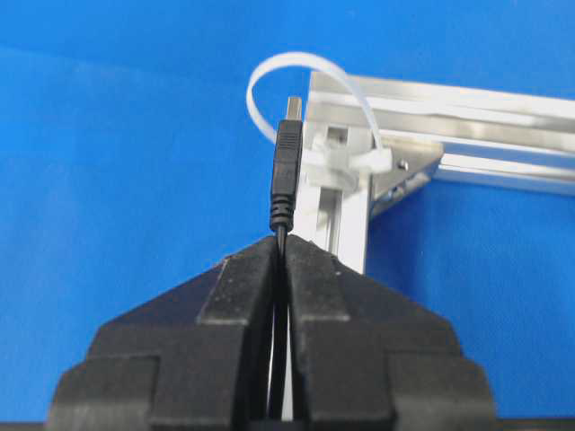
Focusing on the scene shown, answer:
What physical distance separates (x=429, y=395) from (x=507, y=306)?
0.156 metres

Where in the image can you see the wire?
[287, 171]

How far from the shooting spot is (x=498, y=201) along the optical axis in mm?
240

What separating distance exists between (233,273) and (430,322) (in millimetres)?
43

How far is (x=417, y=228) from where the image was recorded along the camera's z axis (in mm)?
234

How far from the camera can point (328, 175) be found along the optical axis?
0.210 metres

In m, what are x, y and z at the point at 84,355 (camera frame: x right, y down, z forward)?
(-0.071, 0.047, 0.208)

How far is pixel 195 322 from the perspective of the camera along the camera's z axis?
0.093 meters

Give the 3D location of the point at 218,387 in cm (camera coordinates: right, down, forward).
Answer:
(-0.9, 2.2, 7.9)

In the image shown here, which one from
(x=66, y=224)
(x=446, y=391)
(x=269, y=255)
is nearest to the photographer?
(x=446, y=391)

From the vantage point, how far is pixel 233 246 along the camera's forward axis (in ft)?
0.751

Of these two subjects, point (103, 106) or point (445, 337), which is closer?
point (445, 337)

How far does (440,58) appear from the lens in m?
0.276

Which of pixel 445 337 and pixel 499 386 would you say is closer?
pixel 445 337

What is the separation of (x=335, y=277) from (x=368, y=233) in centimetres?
12.0

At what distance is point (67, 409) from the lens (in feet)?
0.242

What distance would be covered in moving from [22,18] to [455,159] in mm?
218

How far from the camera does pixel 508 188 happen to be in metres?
0.242
